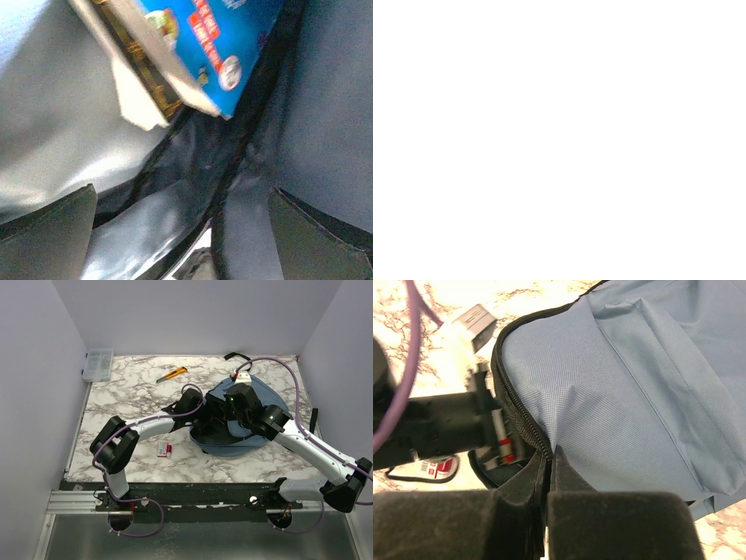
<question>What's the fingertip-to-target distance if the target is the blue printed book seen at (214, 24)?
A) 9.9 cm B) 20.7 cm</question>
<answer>A)</answer>
